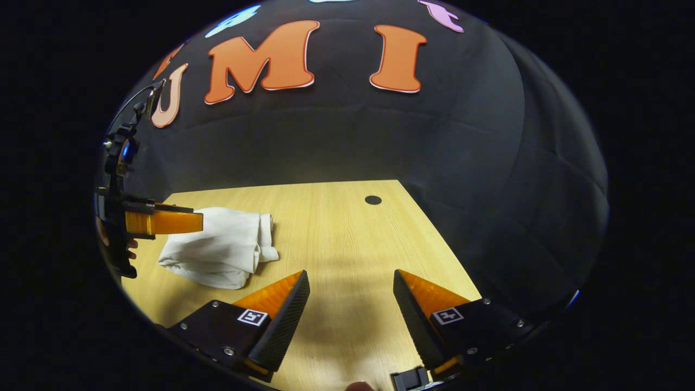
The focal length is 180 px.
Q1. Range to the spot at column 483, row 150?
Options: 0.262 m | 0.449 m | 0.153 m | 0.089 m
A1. 0.449 m

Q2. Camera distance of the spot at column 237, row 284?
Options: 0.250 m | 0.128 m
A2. 0.250 m

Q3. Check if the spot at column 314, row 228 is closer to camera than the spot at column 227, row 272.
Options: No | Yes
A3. No

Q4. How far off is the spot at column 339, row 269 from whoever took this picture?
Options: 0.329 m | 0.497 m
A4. 0.329 m

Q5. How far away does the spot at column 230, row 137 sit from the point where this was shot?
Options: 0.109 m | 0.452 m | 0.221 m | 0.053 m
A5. 0.452 m

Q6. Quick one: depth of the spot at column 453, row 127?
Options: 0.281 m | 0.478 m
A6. 0.478 m

